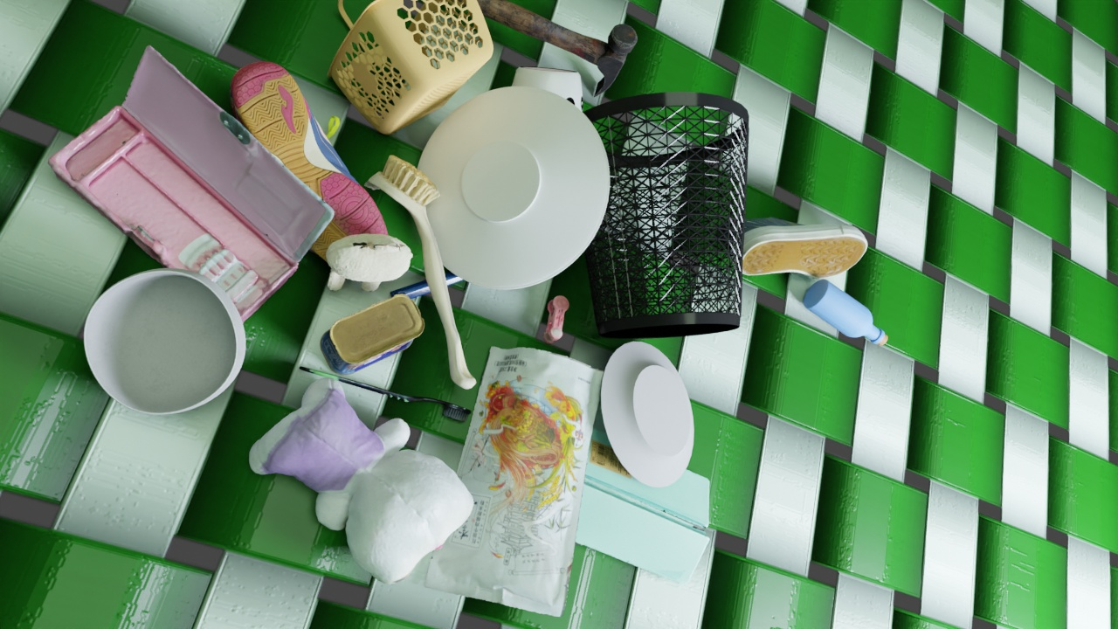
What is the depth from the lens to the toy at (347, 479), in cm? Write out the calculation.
Opposite edges: (290, 412), (442, 545)
True span across the view: about 19.9 cm
Span in the image = sqrt((442 - 290)^2 + (545 - 412)^2) = 202 px
Focal length: about 800 px
Depth = focal length * true span / span in the image = 800 * 19.9 / 202 = 78.8 cm
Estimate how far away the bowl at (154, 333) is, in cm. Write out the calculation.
Opposite edges: (82, 339), (245, 339)
True span across the view: about 15.1 cm
Span in the image = 245 - 82 = 163 px
Depth = focal length * true span / span in the image = 800 * 15.1 / 163 = 74.1 cm
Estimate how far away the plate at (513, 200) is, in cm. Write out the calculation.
Opposite edges: (513, 86), (513, 290)
True span across the view: about 22.3 cm
Span in the image = 290 - 86 = 204 px
Depth = focal length * true span / span in the image = 800 * 22.3 / 204 = 87.5 cm
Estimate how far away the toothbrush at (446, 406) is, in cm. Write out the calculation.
Opposite edges: (305, 367), (467, 420)
True span across the view: about 18.1 cm
Span in the image = sqrt((467 - 305)^2 + (420 - 367)^2) = 170 px
Depth = focal length * true span / span in the image = 800 * 18.1 / 170 = 85.2 cm
